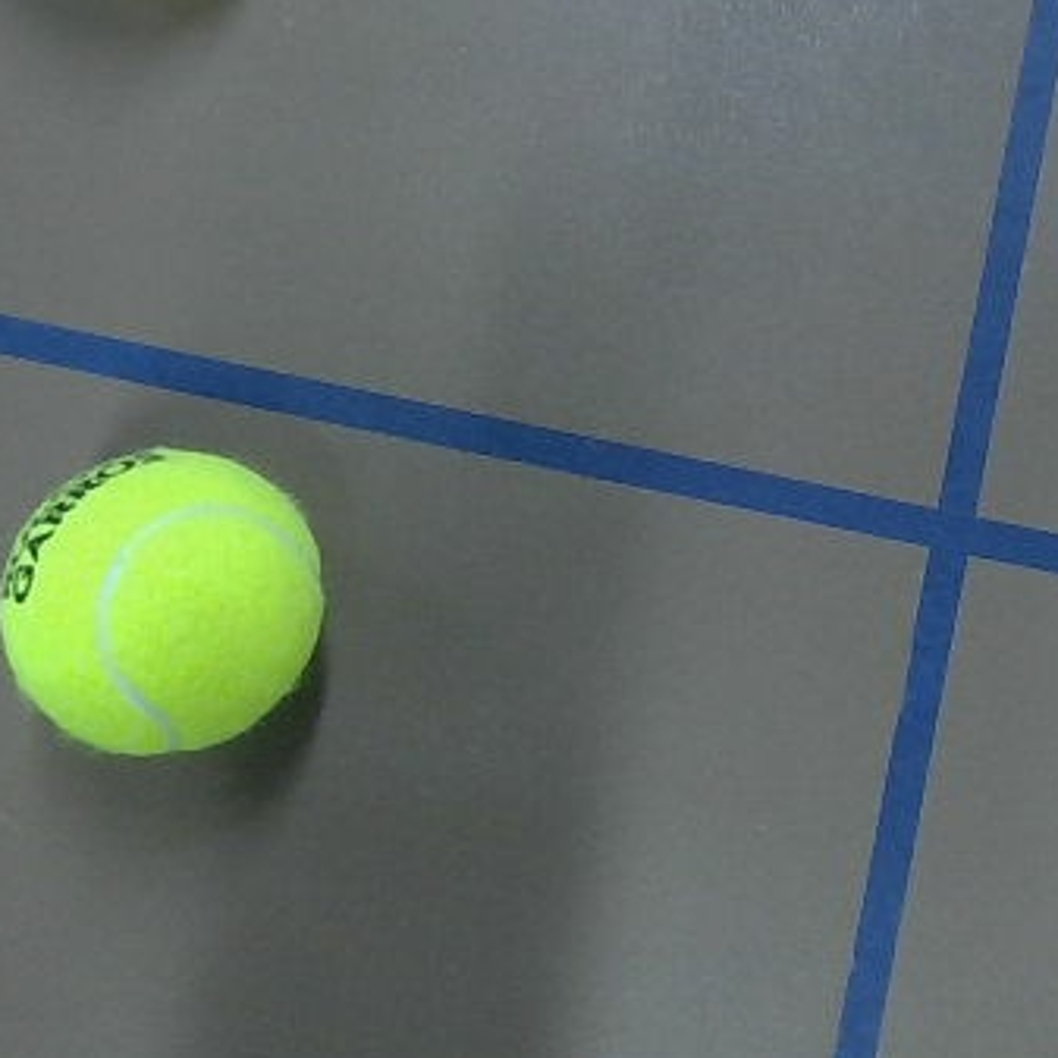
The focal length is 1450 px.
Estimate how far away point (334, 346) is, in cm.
37.4
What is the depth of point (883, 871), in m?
0.363
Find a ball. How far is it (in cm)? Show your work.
Position in the image: (161, 601)
Opposite edges: (160, 450), (160, 751)
Span in the image = 751 − 450 = 301 px
Real span ≈ 6.5 cm
Distance = focal length × real span ÷ span in the image = 1450 × 6.5 ÷ 301 = 31.3 cm
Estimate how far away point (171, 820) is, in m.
0.359
